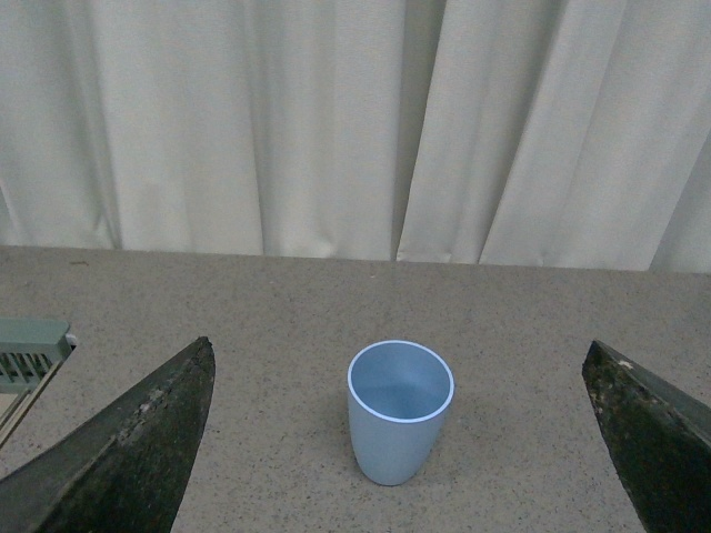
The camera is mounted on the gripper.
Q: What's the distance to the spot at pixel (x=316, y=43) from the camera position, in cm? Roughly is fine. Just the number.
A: 50
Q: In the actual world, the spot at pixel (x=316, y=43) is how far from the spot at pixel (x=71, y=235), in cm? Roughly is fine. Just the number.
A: 44
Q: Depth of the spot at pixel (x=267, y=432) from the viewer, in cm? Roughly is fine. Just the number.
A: 40
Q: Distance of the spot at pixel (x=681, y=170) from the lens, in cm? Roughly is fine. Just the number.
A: 58
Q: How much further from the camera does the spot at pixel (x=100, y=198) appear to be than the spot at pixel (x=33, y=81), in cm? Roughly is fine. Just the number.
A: 10
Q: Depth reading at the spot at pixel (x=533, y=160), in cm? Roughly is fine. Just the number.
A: 57
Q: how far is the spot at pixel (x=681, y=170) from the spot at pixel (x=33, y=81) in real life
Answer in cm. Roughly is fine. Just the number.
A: 82
